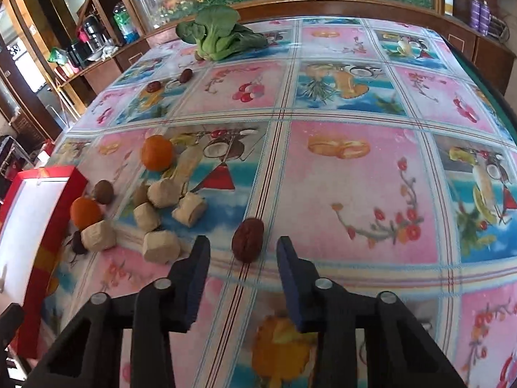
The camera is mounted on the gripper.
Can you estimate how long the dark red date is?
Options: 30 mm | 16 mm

30 mm

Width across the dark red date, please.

19 mm

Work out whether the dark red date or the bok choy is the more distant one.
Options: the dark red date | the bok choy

the bok choy

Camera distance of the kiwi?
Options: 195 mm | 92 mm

195 mm

